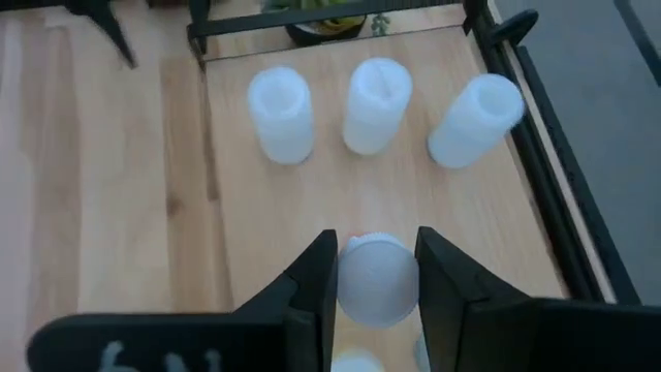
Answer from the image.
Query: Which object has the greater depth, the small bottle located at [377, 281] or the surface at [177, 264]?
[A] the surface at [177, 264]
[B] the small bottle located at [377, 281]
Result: A
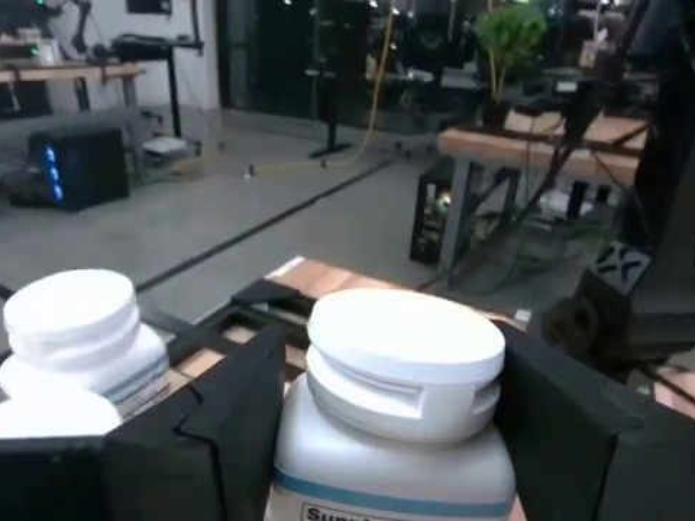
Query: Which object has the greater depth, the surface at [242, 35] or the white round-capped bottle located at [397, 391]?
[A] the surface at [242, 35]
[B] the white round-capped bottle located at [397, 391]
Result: A
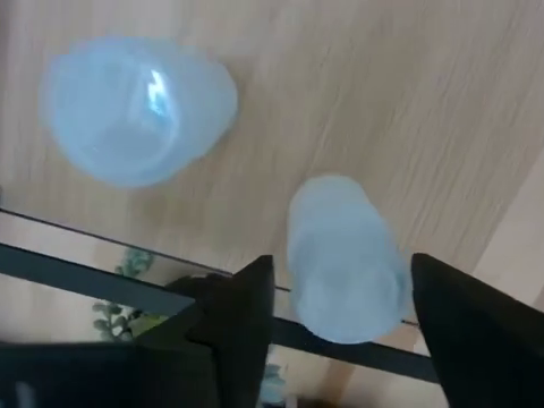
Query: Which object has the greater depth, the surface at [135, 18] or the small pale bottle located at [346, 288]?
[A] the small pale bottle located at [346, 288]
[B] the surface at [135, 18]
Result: B
